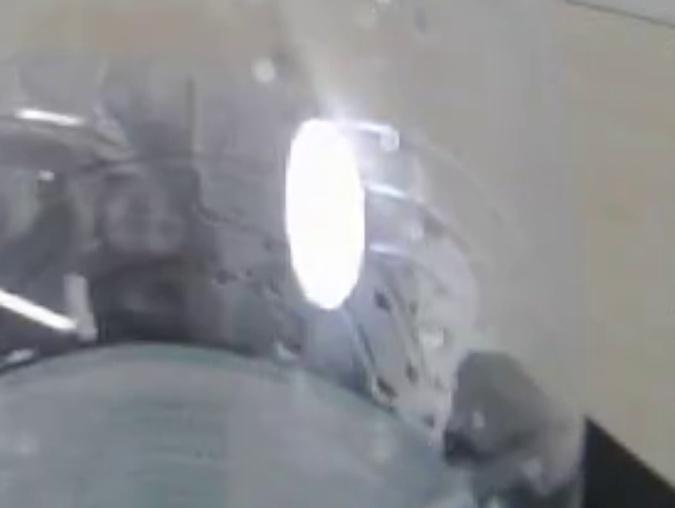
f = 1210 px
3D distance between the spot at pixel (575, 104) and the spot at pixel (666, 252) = 81 millimetres
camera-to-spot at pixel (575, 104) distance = 563 millimetres
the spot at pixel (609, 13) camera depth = 583 millimetres
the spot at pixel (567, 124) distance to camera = 558 millimetres
